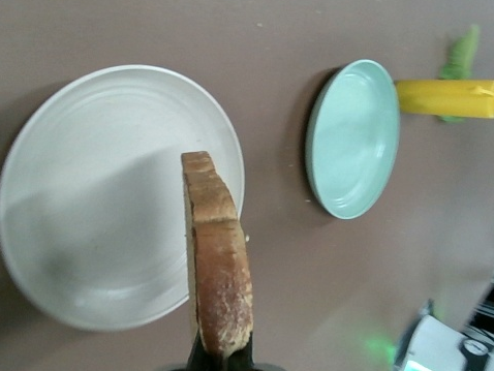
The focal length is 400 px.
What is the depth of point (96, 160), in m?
0.279
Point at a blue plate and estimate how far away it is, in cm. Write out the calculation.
Location: (352, 136)
Edges: (352, 63), (352, 217)
Apparent span = 217 - 63 = 154 px
Real span ≈ 19.4 cm
Distance = focal length · real span / apparent span = 400 · 19.4 / 154 = 50.4 cm
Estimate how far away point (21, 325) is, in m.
0.276
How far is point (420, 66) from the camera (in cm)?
64.3
